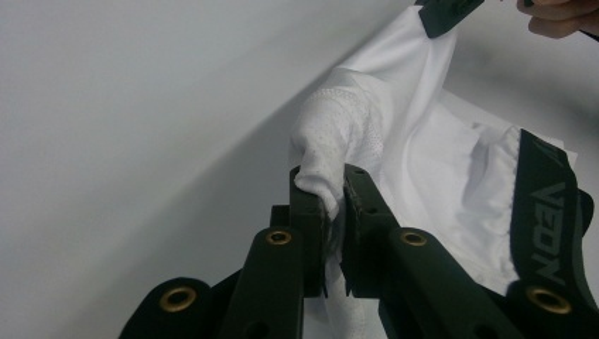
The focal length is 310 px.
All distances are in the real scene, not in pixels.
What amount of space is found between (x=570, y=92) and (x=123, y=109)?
41.7cm

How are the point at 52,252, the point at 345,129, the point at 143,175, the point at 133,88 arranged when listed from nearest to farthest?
the point at 345,129 → the point at 52,252 → the point at 143,175 → the point at 133,88

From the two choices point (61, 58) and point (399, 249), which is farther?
point (61, 58)

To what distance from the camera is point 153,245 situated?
0.154 metres

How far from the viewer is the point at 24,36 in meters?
0.201

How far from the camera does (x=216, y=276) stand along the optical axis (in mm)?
154

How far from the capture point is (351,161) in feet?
0.430

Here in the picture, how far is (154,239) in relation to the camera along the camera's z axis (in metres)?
0.156

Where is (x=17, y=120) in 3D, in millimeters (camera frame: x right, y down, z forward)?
(-155, -27, 167)

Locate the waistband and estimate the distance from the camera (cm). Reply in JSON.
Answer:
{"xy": [546, 212], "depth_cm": 20.1}

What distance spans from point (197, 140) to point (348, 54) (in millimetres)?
153

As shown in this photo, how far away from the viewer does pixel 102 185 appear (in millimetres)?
162

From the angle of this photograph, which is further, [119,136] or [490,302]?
[119,136]

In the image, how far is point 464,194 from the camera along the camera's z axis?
0.695 feet

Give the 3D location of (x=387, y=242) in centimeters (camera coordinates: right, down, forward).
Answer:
(2.1, 1.7, 7.3)

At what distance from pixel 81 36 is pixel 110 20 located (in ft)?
0.083

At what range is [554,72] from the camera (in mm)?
334

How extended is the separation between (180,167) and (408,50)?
0.170 meters
